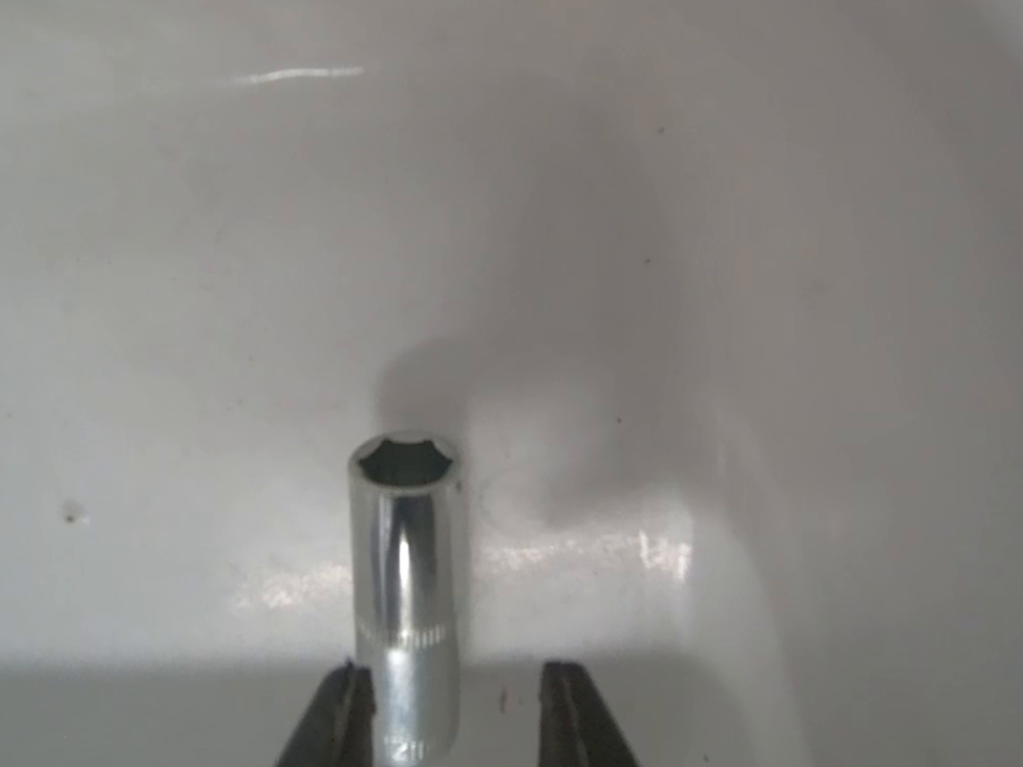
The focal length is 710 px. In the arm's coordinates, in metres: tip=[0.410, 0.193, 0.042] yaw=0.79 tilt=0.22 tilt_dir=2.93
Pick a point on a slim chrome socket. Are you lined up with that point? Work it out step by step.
Slim chrome socket: at (406, 577)
Where the gripper would land: (479, 587)
Gap right in the picture ~ -0.010 m
Gap up in the picture ~ 0.007 m
Picture right, in the arm's axes = (cos(yaw), sin(yaw)) = (cos(0.79), sin(0.79)) = (0.704, 0.710)
Picture up, in the arm's axes = (-sin(yaw), cos(yaw)) = (-0.710, 0.704)
Move = gap right * picture right + gap up * picture up = -0.010 * (0.704, 0.710) + 0.007 * (-0.710, 0.704) = (-0.012, -0.002) m
Target = tip + move = (0.410, 0.193) + (-0.012, -0.002) = (0.398, 0.191) m
Distance to move = sqrt((-0.012)**2 + (-0.002)**2) = 0.012 m
Lined up (within 0.02 m)? 0.012 < 0.02, so yes
